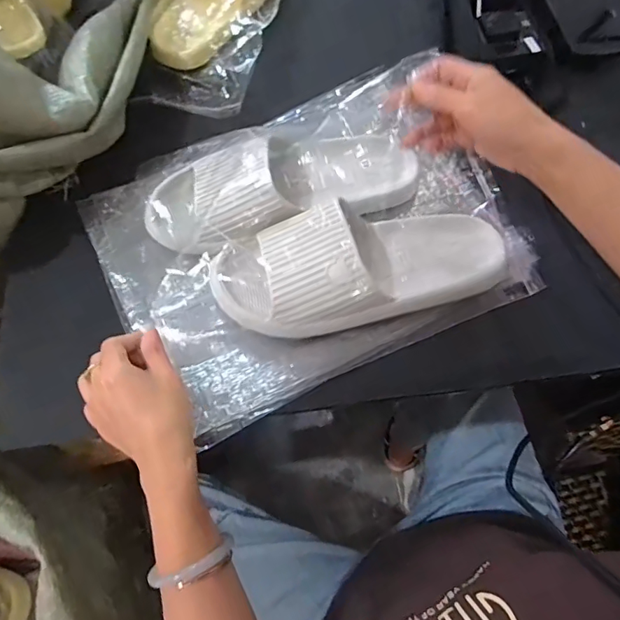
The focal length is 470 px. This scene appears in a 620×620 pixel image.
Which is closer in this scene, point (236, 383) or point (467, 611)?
point (467, 611)

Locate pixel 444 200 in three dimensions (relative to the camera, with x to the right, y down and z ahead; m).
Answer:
(0.148, -0.120, 0.520)

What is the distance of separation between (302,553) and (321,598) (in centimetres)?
5.5

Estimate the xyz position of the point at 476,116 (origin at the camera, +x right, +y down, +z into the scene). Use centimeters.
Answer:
(13.6, -15.8, 38.7)

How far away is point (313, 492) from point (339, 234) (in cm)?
87.8

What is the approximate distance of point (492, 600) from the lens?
0.282m

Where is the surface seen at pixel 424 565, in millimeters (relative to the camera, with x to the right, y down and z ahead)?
(92, 205, 381)

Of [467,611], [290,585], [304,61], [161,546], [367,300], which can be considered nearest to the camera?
[467,611]

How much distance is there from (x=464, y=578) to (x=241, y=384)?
0.760 ft

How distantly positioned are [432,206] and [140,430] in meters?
0.371

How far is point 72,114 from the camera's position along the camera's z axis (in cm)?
44.1

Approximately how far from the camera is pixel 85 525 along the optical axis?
1.831 ft

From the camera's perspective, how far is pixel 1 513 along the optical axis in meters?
0.461

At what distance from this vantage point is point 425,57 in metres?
0.410

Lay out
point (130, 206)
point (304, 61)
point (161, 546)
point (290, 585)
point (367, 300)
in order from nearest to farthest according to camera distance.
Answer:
point (161, 546) < point (367, 300) < point (130, 206) < point (290, 585) < point (304, 61)

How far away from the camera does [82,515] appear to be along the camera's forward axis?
1.850ft

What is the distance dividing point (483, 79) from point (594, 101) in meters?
0.274

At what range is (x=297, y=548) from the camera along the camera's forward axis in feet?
2.004

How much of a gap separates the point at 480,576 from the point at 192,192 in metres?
0.405

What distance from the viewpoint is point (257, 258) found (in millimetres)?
442

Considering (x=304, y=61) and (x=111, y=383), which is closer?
(x=111, y=383)

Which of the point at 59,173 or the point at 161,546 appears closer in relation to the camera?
the point at 161,546

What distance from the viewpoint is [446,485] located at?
62.7 cm
